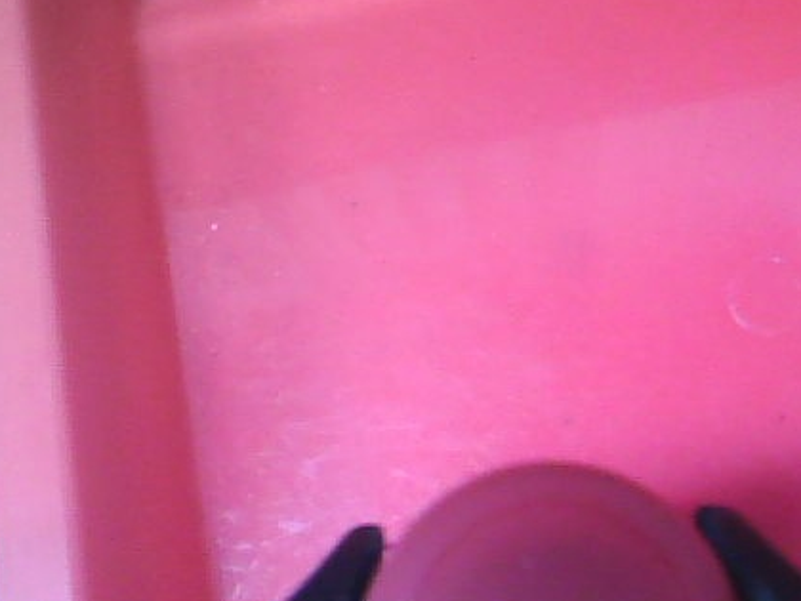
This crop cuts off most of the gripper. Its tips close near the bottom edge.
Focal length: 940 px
Question: you need to point at the red plastic tray near <739, 201> - up or down in your camera picture? Tell me briefly.
Answer: Direction: up.

Question: teleop check: sideways distance from claw to the red plastic tray near <739, 201>? Tell me briefly.
Answer: My estimate is 0.038 m right.

Question: Robot self-check: advance 0.13 m in gripper direction; still short of the red plastic tray near <739, 201>? Write 1 for yes and 0 for no.
Answer: 0

